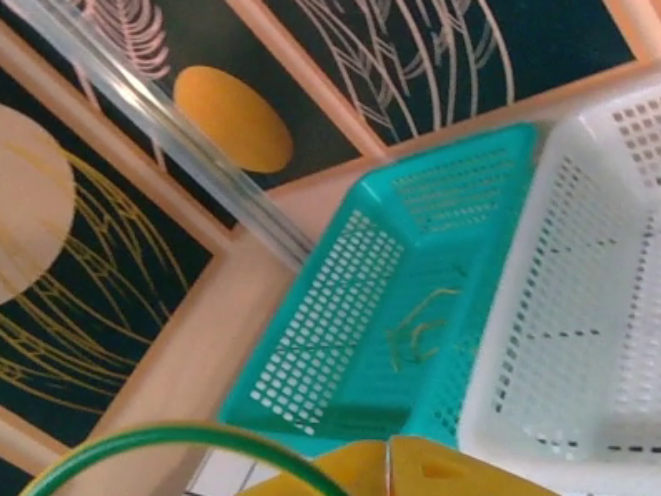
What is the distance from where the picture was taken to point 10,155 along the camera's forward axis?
0.80 metres

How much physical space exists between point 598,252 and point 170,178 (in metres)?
0.60

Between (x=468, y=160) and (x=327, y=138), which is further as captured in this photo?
(x=327, y=138)

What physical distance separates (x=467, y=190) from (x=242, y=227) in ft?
1.30

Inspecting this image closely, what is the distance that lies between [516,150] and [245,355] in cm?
51.4

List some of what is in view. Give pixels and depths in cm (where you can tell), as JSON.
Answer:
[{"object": "thin olive cord", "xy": [420, 328]}, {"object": "green cable", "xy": [177, 435]}, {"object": "teal basket", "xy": [340, 310], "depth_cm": 72.5}]

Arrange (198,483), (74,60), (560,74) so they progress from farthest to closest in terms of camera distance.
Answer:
(74,60)
(198,483)
(560,74)

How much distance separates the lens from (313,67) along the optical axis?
72.7 centimetres

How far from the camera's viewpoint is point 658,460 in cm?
41.7

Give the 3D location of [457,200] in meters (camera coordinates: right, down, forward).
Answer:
(0.141, -0.053, 0.722)

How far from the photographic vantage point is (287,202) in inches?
38.03

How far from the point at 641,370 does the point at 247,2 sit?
0.52 metres

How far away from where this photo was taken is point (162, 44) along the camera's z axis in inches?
31.99

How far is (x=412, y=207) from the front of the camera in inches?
30.31

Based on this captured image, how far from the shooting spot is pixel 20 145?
80.4cm

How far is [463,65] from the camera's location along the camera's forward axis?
2.072ft

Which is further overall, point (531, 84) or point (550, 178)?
point (531, 84)

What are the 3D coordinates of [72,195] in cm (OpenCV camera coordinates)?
(-32.0, -6.6, 83.6)
